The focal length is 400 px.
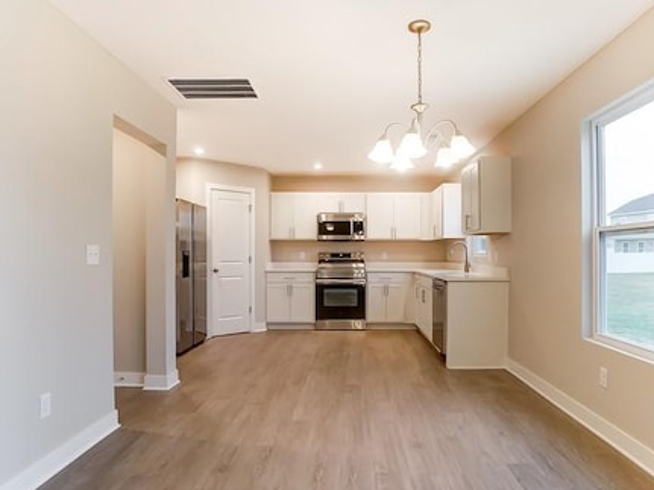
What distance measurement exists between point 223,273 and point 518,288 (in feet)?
12.6

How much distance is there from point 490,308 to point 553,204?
1.31m

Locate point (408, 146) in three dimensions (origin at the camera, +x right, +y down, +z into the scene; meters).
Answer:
(0.47, -0.56, 2.25)

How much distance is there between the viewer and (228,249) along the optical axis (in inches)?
226

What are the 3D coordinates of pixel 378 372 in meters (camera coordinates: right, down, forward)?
(0.51, 1.25, 3.78)

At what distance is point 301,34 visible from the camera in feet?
7.74

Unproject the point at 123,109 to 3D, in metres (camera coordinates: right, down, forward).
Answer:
(-1.36, -0.90, 2.81)

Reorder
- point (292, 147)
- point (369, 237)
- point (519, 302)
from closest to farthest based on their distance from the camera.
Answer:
point (519, 302) → point (292, 147) → point (369, 237)

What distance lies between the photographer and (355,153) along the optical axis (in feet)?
16.6

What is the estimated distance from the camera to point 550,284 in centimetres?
301

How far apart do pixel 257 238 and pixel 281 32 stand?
13.0 ft

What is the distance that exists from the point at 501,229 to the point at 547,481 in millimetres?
2469

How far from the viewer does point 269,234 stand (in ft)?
20.8

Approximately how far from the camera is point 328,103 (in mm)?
3411

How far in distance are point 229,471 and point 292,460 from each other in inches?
12.9

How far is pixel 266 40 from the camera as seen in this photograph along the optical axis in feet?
8.00

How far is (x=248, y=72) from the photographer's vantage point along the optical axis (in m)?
2.86

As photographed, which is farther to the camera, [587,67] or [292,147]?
[292,147]

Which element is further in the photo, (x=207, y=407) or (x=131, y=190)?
(x=131, y=190)

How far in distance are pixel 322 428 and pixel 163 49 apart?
2.61 meters

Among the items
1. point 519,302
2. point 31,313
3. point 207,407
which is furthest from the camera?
point 519,302

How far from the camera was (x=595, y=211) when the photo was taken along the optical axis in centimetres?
255

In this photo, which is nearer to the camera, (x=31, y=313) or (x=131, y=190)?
(x=31, y=313)
